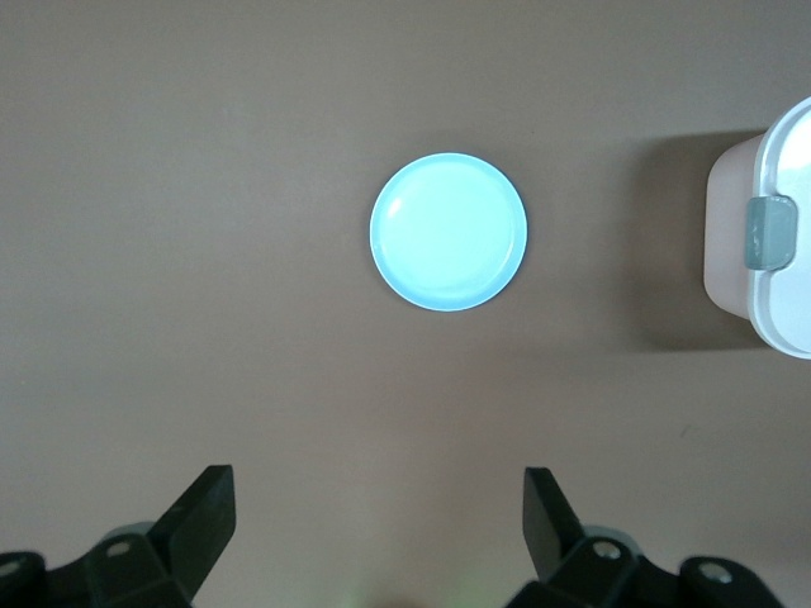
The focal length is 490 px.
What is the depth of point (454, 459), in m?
0.647
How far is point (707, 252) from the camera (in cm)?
56.2
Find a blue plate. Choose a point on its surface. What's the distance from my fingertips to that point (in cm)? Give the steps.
Where the fingertips would meet: at (378, 495), depth ≈ 16.4 cm
Blue plate: at (449, 218), depth ≈ 58.9 cm
Forward = object depth − fingertip depth = 58.9 − 16.4 = 42.5 cm
Right of the fingertips ≈ 5.8 cm
Down from the fingertips ≈ -17.1 cm
Distance = √(forward² + right² + down²) = √(42.5² + 5.8² + (-17.1)²) = 46.2 cm
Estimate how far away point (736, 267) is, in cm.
48.8
